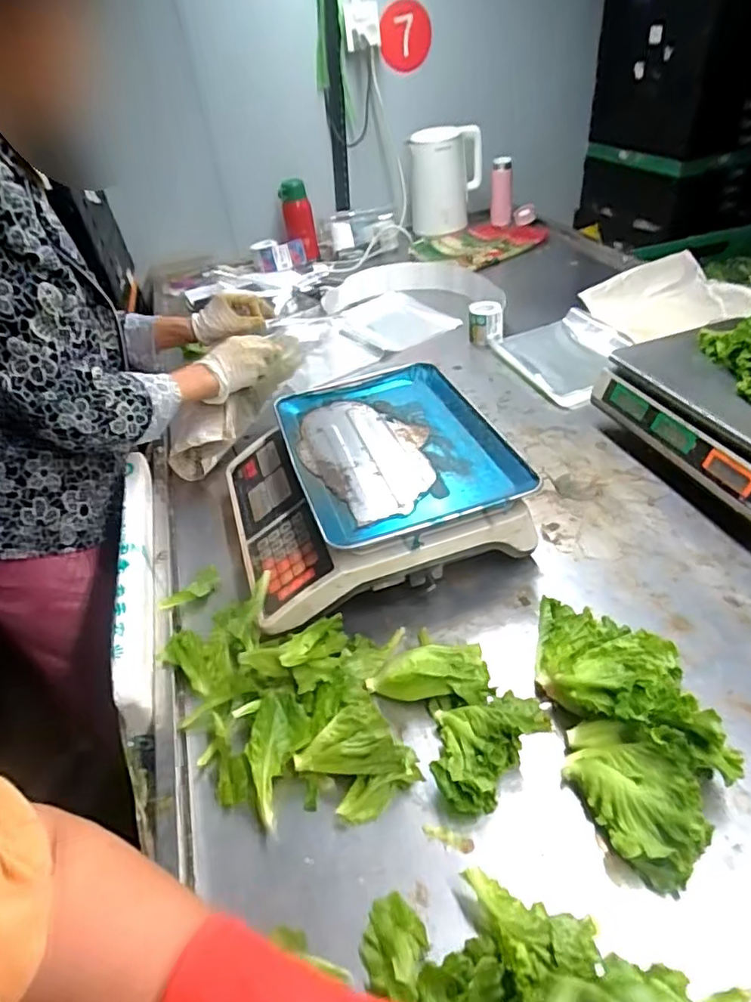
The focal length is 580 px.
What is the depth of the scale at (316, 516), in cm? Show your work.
Edges: (242, 561), (534, 470)
Real size ≈ 38.2 cm
Size in the image = √((534 − 242)² + (561 − 470)²) = 306 px
Depth = focal length × real size ÷ size in the image = 580 × 38.2 ÷ 306 = 72.4 cm
